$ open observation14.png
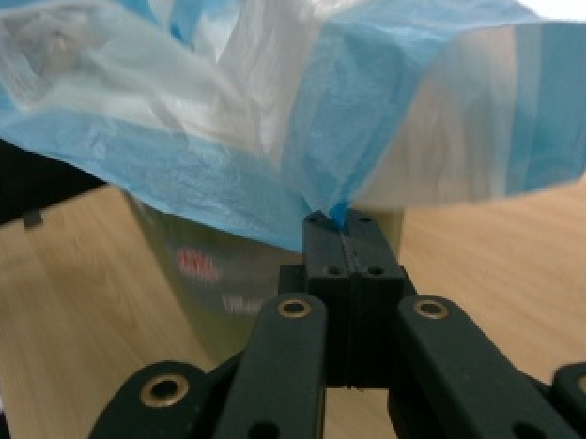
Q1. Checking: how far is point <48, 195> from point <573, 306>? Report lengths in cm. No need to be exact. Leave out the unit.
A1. 127

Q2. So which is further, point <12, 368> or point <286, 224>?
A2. point <12, 368>

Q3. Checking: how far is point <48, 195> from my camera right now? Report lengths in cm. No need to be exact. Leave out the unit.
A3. 117

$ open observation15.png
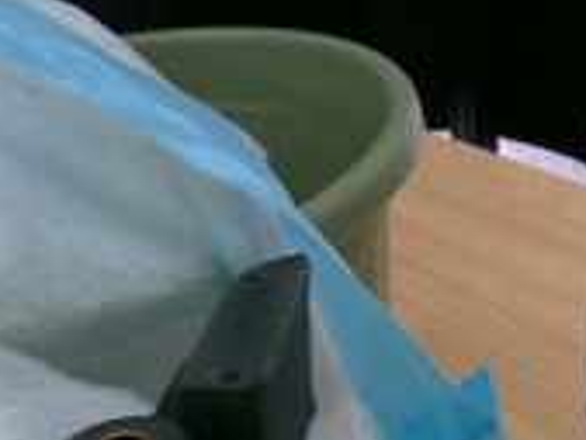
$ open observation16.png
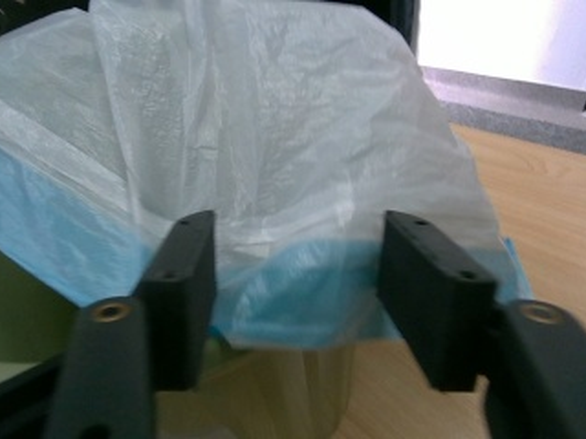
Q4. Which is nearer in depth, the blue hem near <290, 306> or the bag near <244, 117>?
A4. blue hem

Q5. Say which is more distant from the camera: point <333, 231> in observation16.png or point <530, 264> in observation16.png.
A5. point <530, 264> in observation16.png

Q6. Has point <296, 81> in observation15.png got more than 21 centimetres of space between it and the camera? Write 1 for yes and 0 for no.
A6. 1

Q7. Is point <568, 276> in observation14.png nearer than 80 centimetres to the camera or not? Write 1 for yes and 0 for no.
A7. 1

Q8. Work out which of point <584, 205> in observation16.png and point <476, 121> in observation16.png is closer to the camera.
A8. point <584, 205> in observation16.png

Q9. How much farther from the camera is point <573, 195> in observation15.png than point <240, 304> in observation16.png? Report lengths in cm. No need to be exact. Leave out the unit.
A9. 45

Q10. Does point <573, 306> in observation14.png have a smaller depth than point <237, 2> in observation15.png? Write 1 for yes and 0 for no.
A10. 1

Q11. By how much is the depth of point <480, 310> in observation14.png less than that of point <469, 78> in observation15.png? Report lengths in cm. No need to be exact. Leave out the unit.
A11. 140

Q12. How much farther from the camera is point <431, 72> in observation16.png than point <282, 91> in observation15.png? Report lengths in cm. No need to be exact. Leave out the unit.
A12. 154

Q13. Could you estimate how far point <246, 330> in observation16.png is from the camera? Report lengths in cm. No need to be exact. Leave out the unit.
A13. 11

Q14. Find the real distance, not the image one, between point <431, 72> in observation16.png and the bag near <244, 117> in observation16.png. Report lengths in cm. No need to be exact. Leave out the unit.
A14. 192

